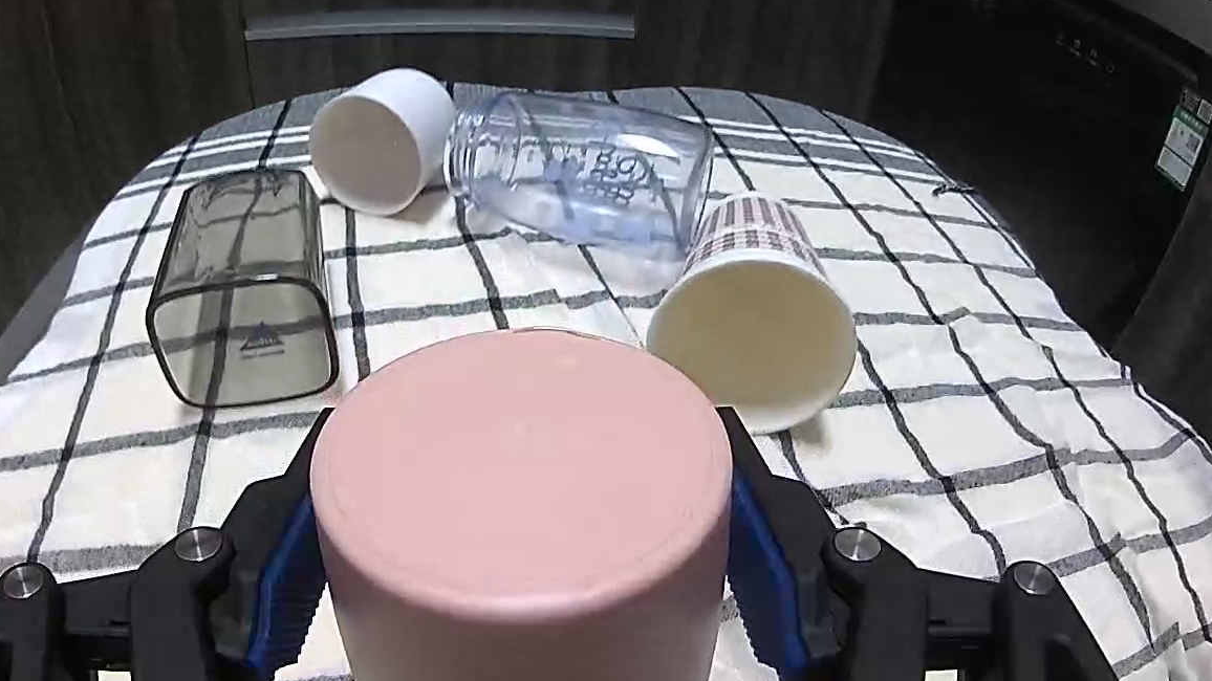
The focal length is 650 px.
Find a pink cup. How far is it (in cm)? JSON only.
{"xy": [524, 583], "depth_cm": 6.3}
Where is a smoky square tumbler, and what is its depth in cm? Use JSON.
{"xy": [241, 305], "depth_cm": 20.9}
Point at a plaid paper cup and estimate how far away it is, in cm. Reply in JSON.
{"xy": [750, 326], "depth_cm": 21.2}
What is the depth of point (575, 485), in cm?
7.6
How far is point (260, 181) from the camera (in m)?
0.262
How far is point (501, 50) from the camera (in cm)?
92.8
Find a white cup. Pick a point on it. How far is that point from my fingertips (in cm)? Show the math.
Where the fingertips would meet: pixel (525, 422), depth: about 13.1 cm
White cup: pixel (377, 153), depth: about 32.3 cm
Ahead = object depth - fingertip depth = 32.3 - 13.1 = 19.2 cm
Right of the fingertips: about -7.6 cm
Down from the fingertips: about -8.7 cm
Total distance = sqrt(ahead^2 + right^2 + down^2) = sqrt(19.2^2 + (-7.6)^2 + (-8.7)^2) = 22.4 cm
